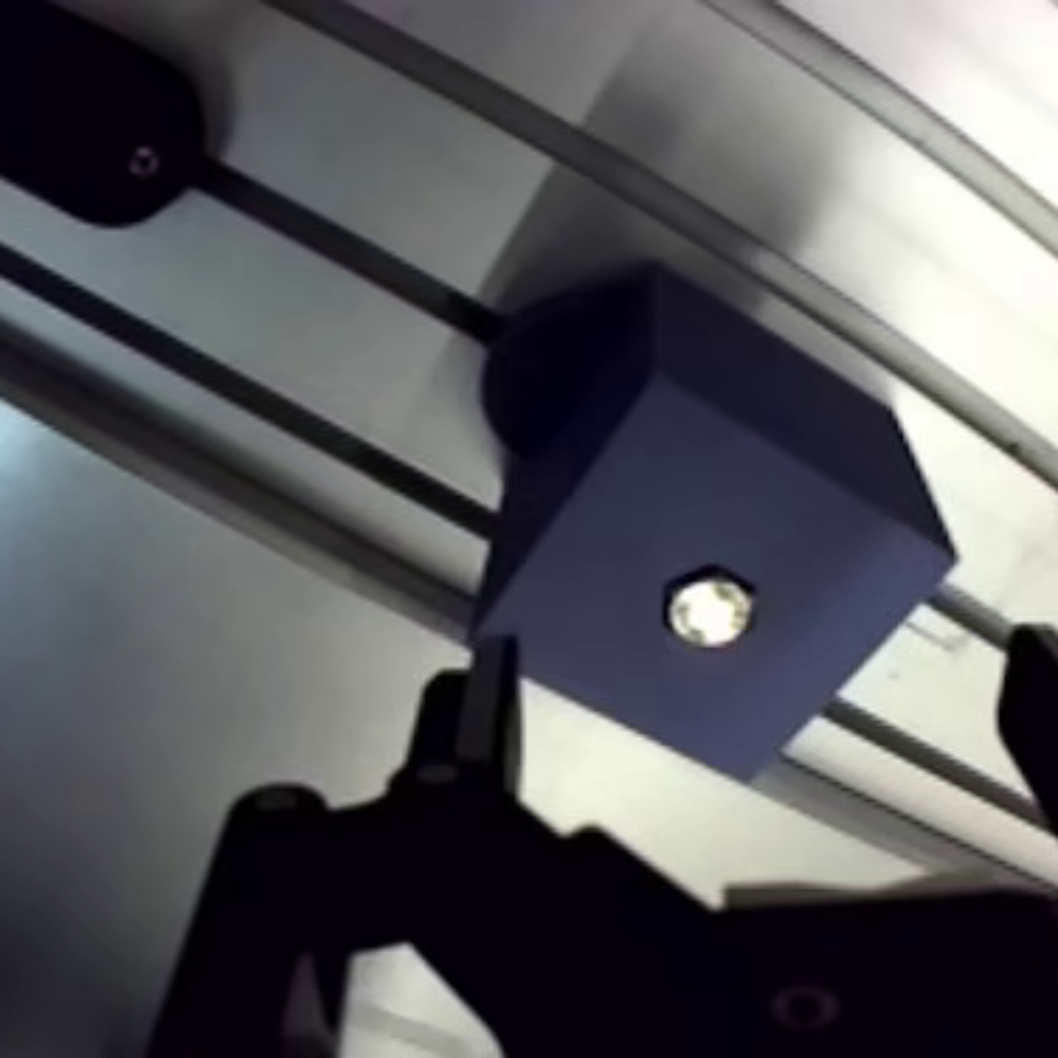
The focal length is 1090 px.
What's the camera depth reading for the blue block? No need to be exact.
About 20 cm.
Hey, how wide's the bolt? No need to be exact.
About 2 cm.
